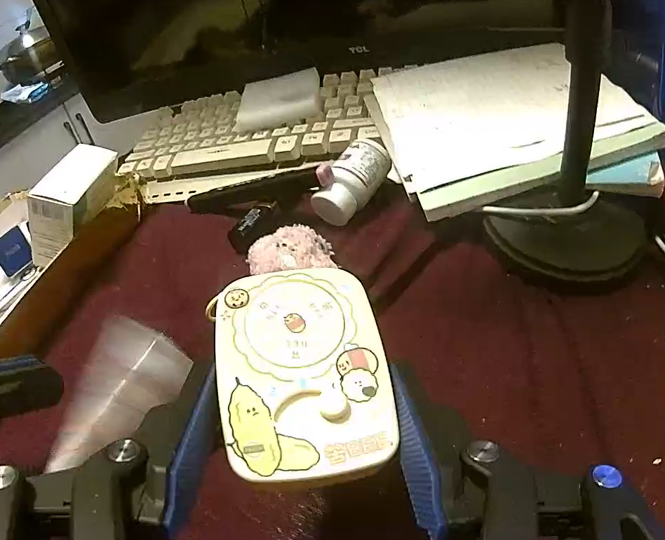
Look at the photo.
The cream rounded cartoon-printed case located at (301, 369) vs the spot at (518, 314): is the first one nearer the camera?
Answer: yes
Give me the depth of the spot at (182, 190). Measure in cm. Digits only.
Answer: 37.9
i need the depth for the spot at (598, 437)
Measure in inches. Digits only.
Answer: 5.8
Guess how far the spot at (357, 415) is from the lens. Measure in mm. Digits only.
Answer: 102
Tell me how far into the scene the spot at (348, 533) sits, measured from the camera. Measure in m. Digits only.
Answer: 0.147
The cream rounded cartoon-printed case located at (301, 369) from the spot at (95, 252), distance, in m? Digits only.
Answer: 0.280
